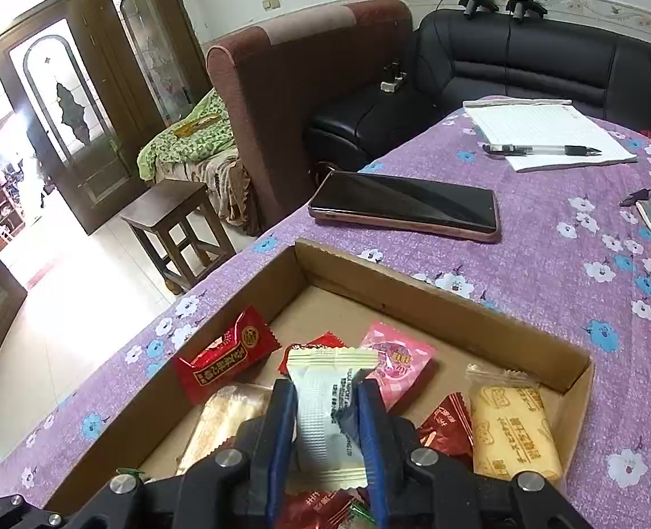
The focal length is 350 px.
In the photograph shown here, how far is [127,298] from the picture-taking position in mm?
1662

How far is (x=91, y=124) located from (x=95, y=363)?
6.571ft

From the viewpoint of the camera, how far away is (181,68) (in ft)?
8.565

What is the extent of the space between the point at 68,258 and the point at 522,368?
9.986ft

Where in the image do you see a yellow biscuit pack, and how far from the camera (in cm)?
(511, 430), 12.5 cm

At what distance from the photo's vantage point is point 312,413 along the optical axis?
10.8 cm

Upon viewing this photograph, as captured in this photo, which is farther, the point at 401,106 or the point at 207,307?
the point at 401,106

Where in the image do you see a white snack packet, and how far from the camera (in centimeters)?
[331, 416], 10.7 centimeters

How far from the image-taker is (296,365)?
12.4 centimetres

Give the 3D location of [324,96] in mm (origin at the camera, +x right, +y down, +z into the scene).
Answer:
(-5, -653, 1253)

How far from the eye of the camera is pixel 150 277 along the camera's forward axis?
1.741 meters

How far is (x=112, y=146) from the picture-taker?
95.94 inches

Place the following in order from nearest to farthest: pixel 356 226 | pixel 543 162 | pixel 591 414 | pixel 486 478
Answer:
pixel 486 478 < pixel 591 414 < pixel 356 226 < pixel 543 162

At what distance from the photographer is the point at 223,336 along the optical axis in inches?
8.22

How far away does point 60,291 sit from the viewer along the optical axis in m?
1.965

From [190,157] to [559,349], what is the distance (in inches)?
70.03

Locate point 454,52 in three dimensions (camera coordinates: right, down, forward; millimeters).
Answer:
(504, -855, 1150)

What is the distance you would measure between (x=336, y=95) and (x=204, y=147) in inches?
28.02

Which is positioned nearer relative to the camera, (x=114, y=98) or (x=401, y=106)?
(x=401, y=106)
